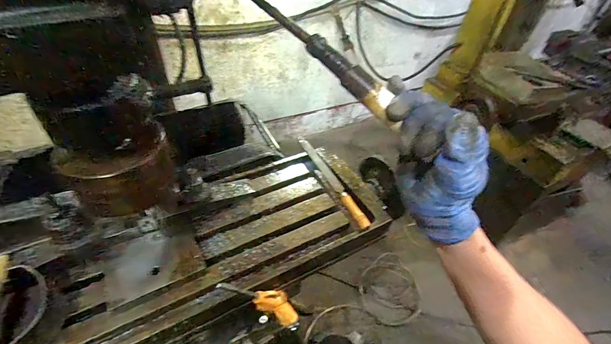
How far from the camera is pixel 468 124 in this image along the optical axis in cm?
20.8

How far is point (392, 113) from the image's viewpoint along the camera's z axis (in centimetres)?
25.7

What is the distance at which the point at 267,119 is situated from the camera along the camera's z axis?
1.947 metres

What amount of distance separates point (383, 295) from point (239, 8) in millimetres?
1458

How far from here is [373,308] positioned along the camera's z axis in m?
1.369

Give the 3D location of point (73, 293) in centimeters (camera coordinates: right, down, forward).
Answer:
(-31.7, 16.6, 42.7)

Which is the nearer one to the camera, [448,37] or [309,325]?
[309,325]

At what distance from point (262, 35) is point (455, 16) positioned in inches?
48.63

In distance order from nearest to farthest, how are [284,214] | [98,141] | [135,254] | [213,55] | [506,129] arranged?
[98,141] → [135,254] → [284,214] → [506,129] → [213,55]

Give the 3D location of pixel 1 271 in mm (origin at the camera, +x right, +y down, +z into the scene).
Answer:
(-386, 126, 396)

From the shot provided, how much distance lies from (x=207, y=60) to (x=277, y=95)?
17.33 inches

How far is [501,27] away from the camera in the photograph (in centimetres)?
127.9

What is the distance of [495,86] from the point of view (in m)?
1.125

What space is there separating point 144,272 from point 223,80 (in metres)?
1.387

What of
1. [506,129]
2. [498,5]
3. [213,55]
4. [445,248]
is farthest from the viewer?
[213,55]

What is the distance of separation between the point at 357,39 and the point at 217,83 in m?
0.821

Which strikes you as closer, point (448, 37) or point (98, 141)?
point (98, 141)

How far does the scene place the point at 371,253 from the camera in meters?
1.418

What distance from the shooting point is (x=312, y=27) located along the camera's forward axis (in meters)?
1.753

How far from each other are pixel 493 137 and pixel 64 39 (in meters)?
1.196

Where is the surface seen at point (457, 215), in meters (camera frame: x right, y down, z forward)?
(0.127, 0.036, 0.262)

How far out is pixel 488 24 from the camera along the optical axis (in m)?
1.338

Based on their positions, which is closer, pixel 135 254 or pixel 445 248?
pixel 445 248
